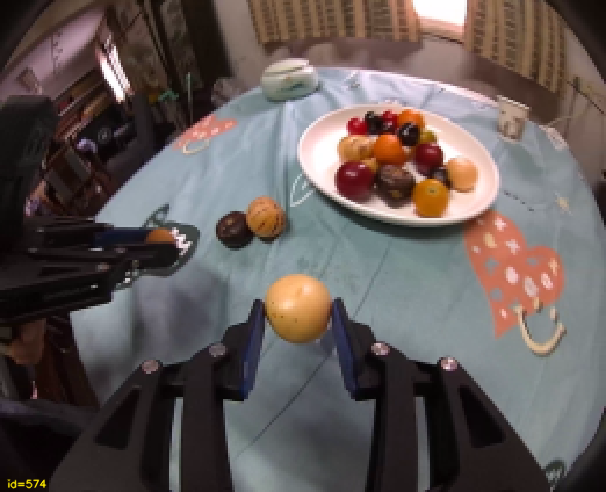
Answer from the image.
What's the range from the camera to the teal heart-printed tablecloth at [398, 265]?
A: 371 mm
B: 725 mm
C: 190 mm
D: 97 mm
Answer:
C
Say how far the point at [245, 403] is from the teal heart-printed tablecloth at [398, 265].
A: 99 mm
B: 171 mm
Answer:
B
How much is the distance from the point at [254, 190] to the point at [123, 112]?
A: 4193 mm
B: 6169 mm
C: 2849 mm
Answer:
A
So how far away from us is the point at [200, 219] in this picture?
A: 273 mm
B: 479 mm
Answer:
A
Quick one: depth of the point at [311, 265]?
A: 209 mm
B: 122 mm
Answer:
A
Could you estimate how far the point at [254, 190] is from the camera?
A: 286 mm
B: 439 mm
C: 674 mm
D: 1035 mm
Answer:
A
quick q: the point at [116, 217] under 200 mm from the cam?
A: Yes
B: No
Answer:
B
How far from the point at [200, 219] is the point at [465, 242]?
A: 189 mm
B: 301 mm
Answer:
B
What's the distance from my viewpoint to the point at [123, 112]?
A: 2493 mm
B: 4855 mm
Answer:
A
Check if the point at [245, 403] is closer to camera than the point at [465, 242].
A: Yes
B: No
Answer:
A
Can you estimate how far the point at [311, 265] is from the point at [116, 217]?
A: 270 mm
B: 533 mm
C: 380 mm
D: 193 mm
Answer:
C
